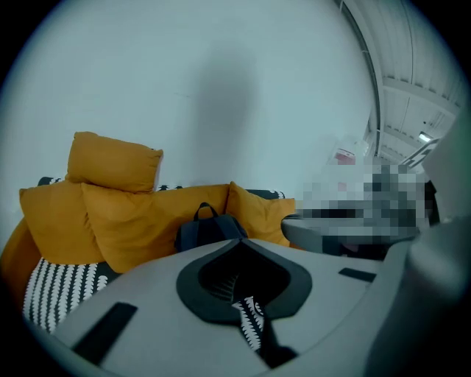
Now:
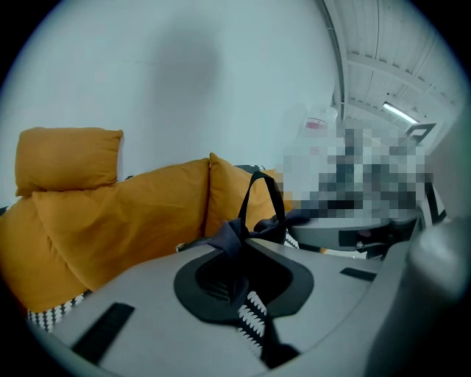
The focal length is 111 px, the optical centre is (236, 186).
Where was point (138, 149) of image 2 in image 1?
[174, 166]
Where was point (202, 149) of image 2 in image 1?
[227, 173]
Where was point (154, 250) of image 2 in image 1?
[169, 248]
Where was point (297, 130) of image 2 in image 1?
[325, 160]
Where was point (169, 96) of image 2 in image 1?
[204, 127]
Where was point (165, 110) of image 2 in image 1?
[199, 139]
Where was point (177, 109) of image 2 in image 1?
[210, 138]
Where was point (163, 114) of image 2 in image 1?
[198, 141]
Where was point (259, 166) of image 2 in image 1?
[279, 193]
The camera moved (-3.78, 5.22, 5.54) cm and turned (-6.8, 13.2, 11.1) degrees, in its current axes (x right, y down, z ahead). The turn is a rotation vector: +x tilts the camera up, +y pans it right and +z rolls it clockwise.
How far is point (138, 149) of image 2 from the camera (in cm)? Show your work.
Same point in image 1: (174, 166)
Lens distortion: too large to triangulate
Depth ≈ 28.0 cm
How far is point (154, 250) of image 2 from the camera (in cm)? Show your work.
Same point in image 1: (169, 248)
Lens distortion: too large to triangulate
Depth ≈ 22.5 cm
